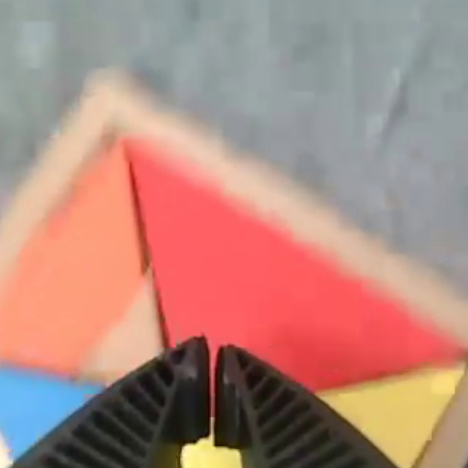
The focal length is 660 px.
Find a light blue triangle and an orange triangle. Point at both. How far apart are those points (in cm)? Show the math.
Light blue triangle: pixel (28, 403), depth ≈ 14.4 cm
Orange triangle: pixel (76, 279), depth ≈ 15.5 cm
Offset in the image plane ≈ 2.7 cm
Depth offset = 15.5 − 14.4 = 1.1 cm
Straight-line distance = √(offset in the image plane² + depth offset²) = √(2.7² + 1.1²) = 2.9 cm
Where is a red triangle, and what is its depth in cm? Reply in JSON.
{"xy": [237, 282], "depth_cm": 15.5}
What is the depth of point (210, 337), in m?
0.152
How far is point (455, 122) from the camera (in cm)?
17.4
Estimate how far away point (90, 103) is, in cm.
16.5
